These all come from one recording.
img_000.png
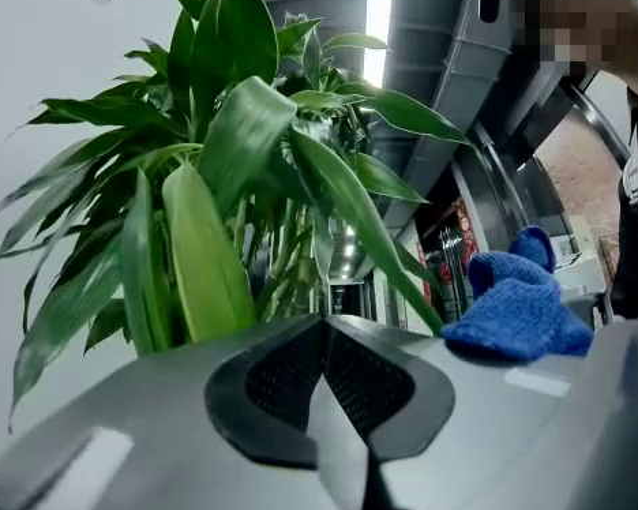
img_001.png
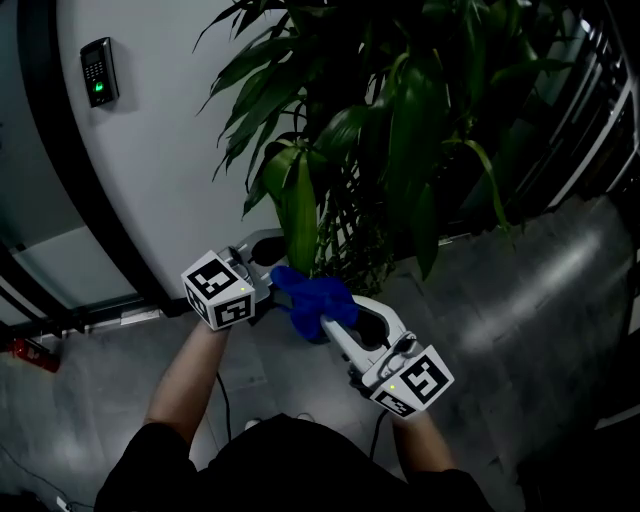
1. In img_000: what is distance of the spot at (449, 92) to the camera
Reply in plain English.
From where the picture was taken, the spot at (449, 92) is about 139 cm away.
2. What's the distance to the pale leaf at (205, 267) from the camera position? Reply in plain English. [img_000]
The pale leaf at (205, 267) sits 8 cm from the camera.
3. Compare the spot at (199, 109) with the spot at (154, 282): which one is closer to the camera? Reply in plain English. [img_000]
Between the spot at (199, 109) and the spot at (154, 282), the lens is nearest to the spot at (154, 282).
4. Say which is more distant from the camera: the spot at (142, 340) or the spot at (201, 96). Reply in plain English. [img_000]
Checking the spot at (142, 340) against the spot at (201, 96), the farther from the camera turns out to be the spot at (201, 96).
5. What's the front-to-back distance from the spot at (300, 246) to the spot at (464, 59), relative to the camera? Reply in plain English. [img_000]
The front-to-back separation from the spot at (300, 246) back to the spot at (464, 59) is 77 cm.
